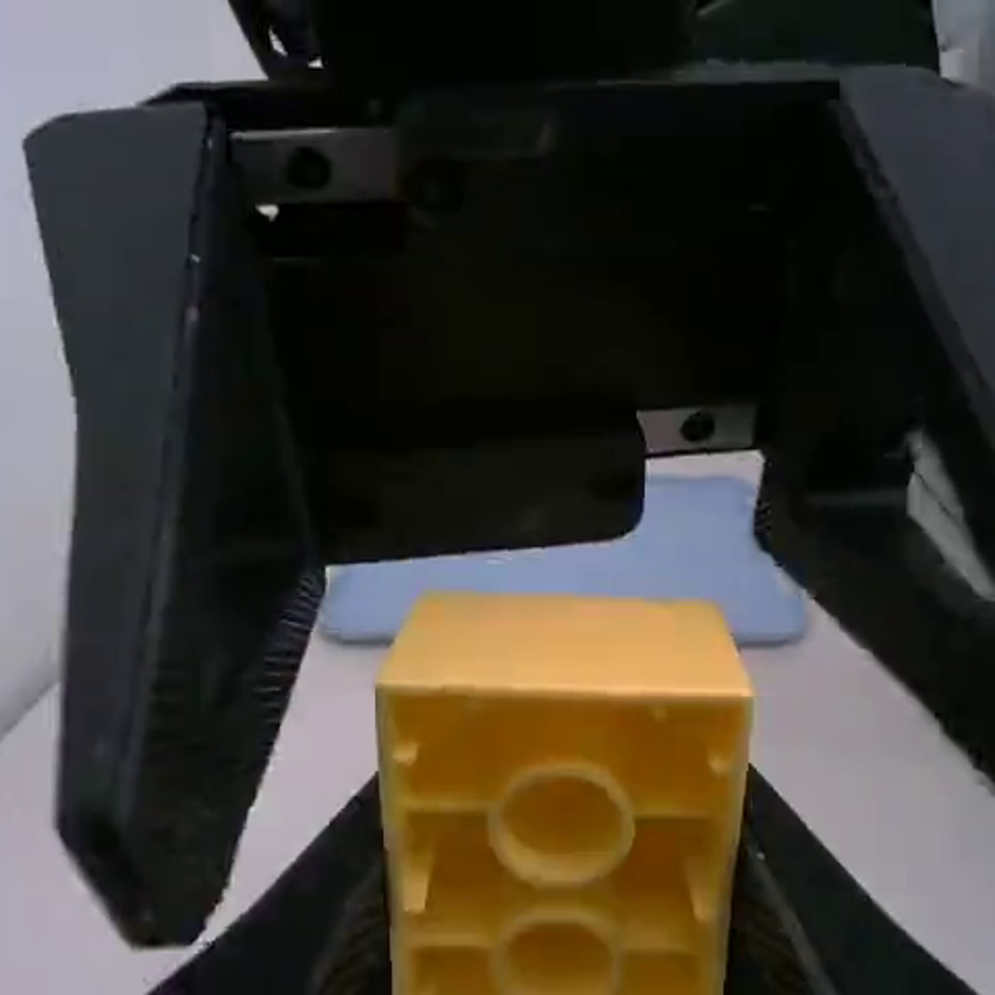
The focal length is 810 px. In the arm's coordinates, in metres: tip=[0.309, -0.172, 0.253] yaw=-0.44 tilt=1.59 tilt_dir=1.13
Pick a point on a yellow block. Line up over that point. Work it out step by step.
Yellow block: at (564, 674)
Going straight down, the gripper lands at: (562, 799)
Gap right in the image ≈ 0.003 m
Gap up in the image ≈ -0.011 m, after correcting for the viewing angle (in raw pixels, the point is above the landing spot)
Image right, in the arm's axes = (cos(yaw), sin(yaw)) = (cos(-0.44), sin(-0.44)) = (0.905, -0.426)
Image up, in the arm's axes = (-sin(yaw), cos(yaw)) = (0.426, 0.905)
Move = gap right × image right + gap up × image up = 0.003 × (0.905, -0.426) + (-0.011) × (0.426, 0.905) = (-0.002, -0.011) m
Target = tip + move = (0.309, -0.172) + (-0.002, -0.011) = (0.307, -0.183) m
Distance to move = √((-0.002)² + (-0.011)²) = 0.011 m
Lined up to begin with (within 0.02 m)? 0.011 < 0.02, so yes
